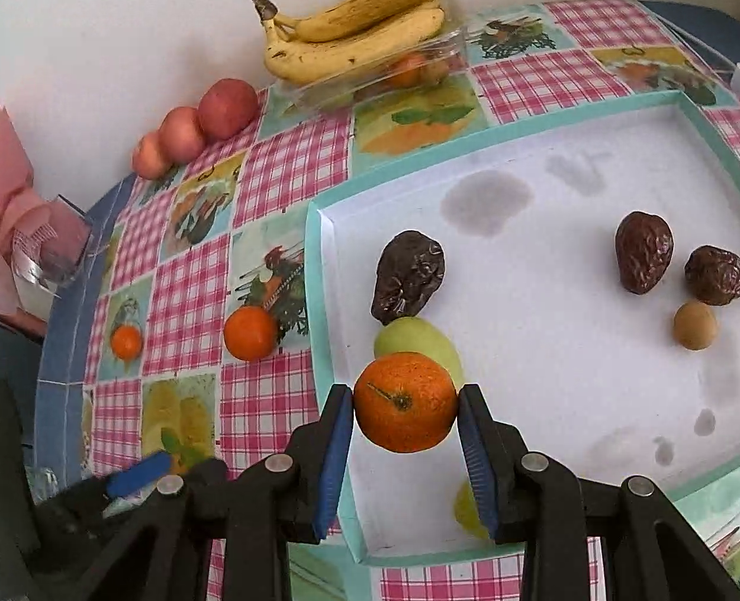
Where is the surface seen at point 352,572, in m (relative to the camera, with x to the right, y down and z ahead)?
(-0.015, 0.167, 0.178)

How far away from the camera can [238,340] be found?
0.239 metres

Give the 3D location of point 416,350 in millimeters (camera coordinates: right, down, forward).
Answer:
(22, 24, 173)

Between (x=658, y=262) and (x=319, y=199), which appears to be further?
(x=319, y=199)

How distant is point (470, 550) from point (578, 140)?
26.7 centimetres

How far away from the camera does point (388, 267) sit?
20.2cm

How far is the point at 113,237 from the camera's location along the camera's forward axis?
0.461 m

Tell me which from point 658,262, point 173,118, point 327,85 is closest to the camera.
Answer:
point 658,262

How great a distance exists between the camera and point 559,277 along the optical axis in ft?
0.619

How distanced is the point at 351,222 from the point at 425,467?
174 mm

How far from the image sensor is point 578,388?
0.165 meters

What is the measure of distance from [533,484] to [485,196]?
0.199 meters

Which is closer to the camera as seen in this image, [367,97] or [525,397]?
[525,397]

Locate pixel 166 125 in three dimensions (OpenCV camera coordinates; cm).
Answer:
(-27.9, -23.2, 39.1)

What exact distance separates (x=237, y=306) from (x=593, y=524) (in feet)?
0.941

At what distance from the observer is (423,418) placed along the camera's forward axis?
10.7cm

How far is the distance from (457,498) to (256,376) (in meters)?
0.169

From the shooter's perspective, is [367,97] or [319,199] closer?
[319,199]

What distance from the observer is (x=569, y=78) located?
23.7cm

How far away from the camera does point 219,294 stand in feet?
1.002

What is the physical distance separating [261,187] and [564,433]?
31.9 centimetres

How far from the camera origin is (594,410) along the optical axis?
15.8cm

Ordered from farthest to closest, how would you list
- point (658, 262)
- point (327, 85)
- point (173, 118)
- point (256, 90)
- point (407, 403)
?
1. point (256, 90)
2. point (173, 118)
3. point (327, 85)
4. point (658, 262)
5. point (407, 403)
